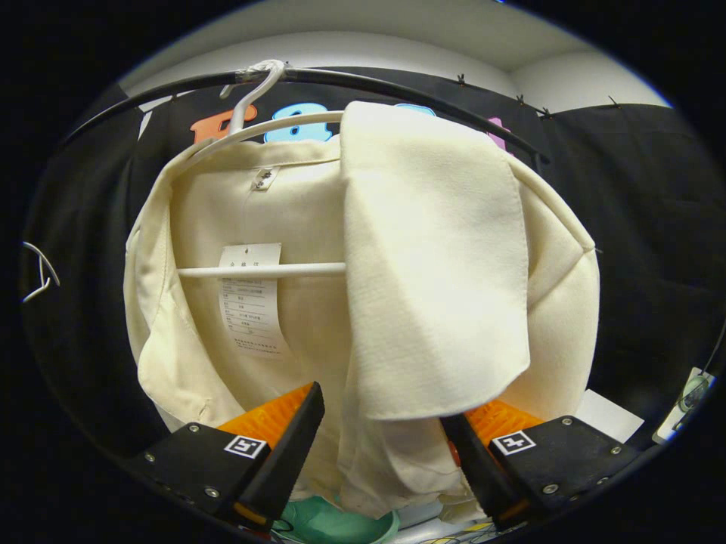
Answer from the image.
> What depth does the camera see the surface at x=496, y=417 at? A rough figure will do. Don't use digits.
eight centimetres
> How do the surface at x=304, y=201 and the surface at x=571, y=313 compare, which is closer to the camera?
the surface at x=571, y=313
> The surface at x=282, y=202 — depth? A rough figure will do. Don't use digits.
thirteen centimetres
> Estimate, in the real 3D scene, the distance from the surface at x=571, y=313 to the surface at x=304, y=201. A rough figure will do. Don't use digits.
fourteen centimetres
> Camera distance of the surface at x=325, y=359? A rough figure will do. Don't use digits.
fourteen centimetres
> Estimate the camera's range to the surface at x=284, y=333. A rough figure will do. Don't use digits.
fourteen centimetres
> Straight-line distance, the surface at x=284, y=333 to the surface at x=282, y=202? A rough figure will do. Don't use digits.
nine centimetres
